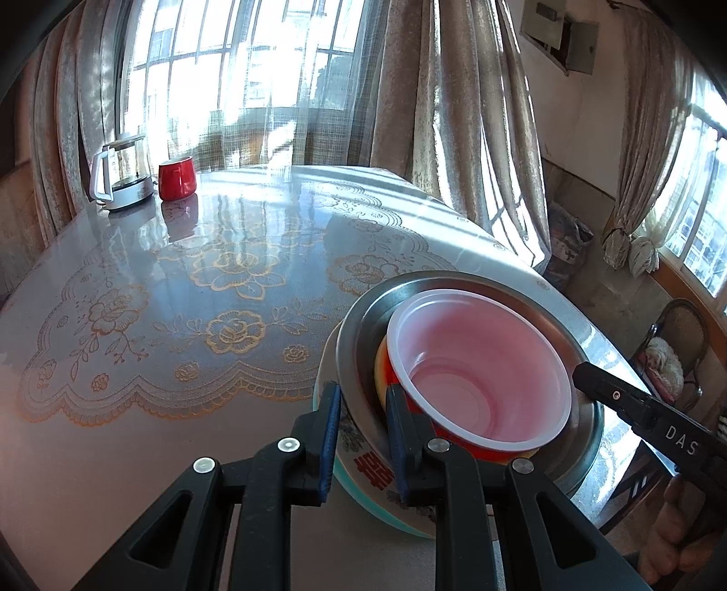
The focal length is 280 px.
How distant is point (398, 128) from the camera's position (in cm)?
86.3

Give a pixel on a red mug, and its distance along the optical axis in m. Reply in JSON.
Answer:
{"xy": [177, 177], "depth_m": 0.428}

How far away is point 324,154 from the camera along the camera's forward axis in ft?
3.210

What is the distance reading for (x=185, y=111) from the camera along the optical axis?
2.137 feet

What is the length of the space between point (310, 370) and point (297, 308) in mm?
78

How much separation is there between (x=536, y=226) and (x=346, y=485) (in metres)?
1.523

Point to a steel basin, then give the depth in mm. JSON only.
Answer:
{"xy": [358, 328], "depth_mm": 152}

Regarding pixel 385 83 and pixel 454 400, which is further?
pixel 385 83

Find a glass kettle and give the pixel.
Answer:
(121, 177)

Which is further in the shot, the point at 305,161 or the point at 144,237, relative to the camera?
the point at 305,161

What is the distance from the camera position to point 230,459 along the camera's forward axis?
150mm

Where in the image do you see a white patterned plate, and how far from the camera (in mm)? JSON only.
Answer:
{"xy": [368, 463], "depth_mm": 119}

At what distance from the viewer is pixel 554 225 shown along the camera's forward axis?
1622 mm

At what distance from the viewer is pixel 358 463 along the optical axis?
4.71 inches

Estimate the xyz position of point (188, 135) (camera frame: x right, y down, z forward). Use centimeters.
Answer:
(-63.7, -67.2, 71.9)

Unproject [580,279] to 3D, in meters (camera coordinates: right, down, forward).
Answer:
(1.689, -0.294, 1.657)

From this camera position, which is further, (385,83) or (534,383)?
(385,83)

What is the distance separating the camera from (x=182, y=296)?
0.256 meters

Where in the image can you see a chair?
(677, 345)

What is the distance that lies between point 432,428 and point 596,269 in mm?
2249

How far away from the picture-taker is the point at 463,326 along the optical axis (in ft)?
0.590

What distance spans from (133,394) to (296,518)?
0.158m

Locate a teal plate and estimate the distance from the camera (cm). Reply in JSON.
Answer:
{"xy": [386, 513], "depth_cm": 10.0}
